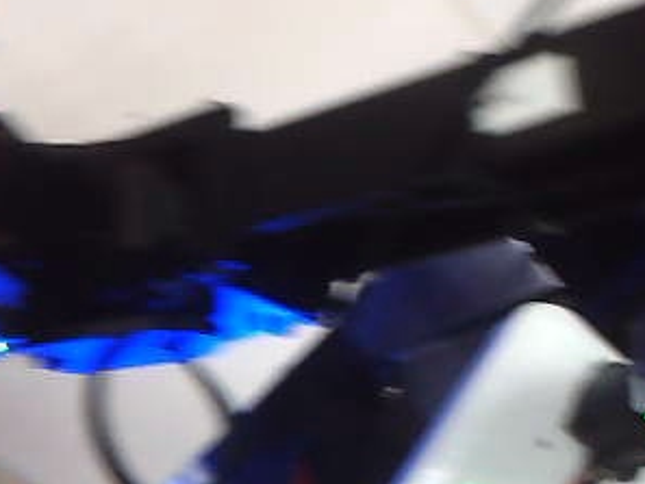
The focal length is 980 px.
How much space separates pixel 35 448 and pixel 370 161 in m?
0.26

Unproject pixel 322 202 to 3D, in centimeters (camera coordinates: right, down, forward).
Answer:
(0.0, -1.1, 27.2)

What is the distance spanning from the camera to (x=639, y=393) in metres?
0.49

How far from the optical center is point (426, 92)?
0.864ft

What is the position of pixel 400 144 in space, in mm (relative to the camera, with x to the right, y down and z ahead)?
(21, -26, 264)

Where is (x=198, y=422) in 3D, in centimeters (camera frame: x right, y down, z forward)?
(-5.9, 8.7, 48.3)

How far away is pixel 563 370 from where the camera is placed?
57.6 centimetres

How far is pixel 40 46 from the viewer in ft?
1.71

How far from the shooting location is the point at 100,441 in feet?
1.52

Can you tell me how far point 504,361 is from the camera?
56.4 centimetres

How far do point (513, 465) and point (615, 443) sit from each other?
0.06 metres

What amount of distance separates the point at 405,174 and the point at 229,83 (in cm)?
31.3

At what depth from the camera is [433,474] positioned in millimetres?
522

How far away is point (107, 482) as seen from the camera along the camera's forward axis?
458 mm

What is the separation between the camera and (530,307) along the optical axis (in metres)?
0.58
